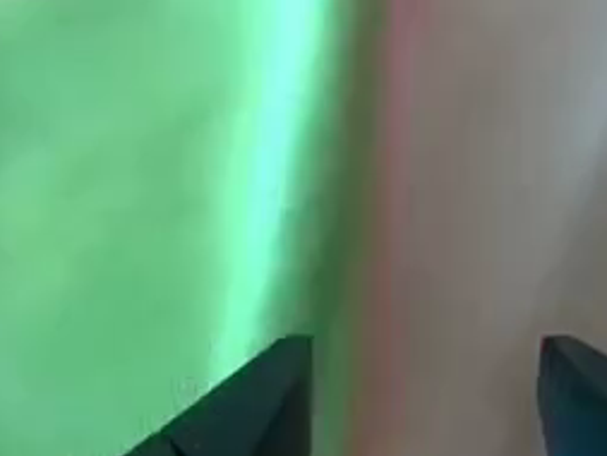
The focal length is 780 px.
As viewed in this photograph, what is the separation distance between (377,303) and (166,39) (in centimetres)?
8.8

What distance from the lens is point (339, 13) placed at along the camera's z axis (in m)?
0.19

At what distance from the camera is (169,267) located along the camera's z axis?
0.651ft

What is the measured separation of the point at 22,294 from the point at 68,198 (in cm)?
2.7

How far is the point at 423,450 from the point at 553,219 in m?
0.07

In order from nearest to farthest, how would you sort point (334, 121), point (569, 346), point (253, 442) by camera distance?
point (253, 442)
point (569, 346)
point (334, 121)

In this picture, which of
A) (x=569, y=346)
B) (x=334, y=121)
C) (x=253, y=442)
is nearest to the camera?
(x=253, y=442)

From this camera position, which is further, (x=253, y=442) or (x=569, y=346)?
(x=569, y=346)

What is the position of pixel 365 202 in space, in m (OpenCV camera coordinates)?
(0.017, -0.007, 0.205)

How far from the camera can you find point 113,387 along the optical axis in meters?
0.20

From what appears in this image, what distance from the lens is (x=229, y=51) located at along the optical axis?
20.2 centimetres

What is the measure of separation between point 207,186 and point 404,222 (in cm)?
5.3

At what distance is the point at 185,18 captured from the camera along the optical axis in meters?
0.20

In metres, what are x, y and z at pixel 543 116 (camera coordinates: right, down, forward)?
(0.065, -0.030, 0.206)

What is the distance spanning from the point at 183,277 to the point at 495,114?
9.3cm

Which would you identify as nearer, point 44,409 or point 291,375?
point 291,375

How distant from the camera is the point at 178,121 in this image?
7.97 inches

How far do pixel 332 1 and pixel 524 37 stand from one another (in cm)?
5.7

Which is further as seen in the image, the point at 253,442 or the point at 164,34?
the point at 164,34

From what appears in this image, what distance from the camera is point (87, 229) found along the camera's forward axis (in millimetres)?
203

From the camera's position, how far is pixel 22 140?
20.8 centimetres

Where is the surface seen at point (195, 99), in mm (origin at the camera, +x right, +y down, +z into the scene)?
(-27, -33, 202)

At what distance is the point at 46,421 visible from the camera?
199 mm
